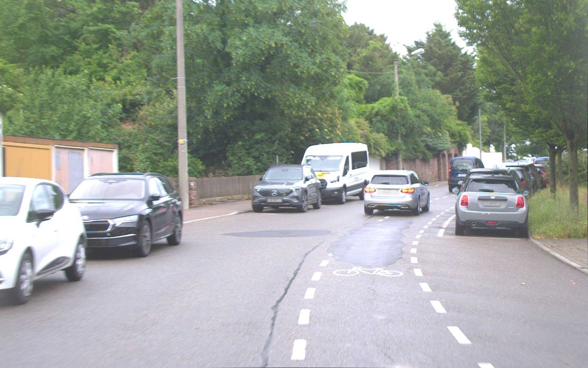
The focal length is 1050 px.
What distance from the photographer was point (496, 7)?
88.4 ft

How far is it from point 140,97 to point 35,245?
44960 millimetres

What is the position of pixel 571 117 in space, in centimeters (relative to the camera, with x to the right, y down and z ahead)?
(684, -152, 2571)

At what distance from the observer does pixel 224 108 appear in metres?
46.6

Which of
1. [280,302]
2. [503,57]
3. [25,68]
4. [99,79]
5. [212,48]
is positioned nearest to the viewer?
[280,302]

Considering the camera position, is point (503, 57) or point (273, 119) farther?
point (273, 119)

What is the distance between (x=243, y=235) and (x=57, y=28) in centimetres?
3756

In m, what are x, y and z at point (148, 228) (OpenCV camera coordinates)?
(-2.54, 0.84, 18.48)

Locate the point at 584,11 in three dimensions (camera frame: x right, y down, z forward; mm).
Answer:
(7359, -4213, 26444)

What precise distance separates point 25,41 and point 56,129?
21.9m

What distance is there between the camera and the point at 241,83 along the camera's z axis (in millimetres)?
47471

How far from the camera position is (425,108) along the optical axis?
74.4m

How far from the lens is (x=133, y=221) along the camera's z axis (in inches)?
718

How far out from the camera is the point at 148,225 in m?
18.3

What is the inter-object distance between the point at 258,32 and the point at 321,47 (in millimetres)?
3100

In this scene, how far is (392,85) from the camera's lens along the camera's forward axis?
76016 mm

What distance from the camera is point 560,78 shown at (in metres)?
24.4

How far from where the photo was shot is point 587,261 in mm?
19065

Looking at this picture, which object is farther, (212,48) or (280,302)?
(212,48)

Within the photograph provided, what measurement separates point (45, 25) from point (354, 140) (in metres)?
19.5

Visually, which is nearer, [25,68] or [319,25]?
[319,25]

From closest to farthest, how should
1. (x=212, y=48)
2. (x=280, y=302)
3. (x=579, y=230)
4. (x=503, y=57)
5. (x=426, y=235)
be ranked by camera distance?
(x=280, y=302) < (x=579, y=230) < (x=426, y=235) < (x=503, y=57) < (x=212, y=48)

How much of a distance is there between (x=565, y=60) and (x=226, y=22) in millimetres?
27173
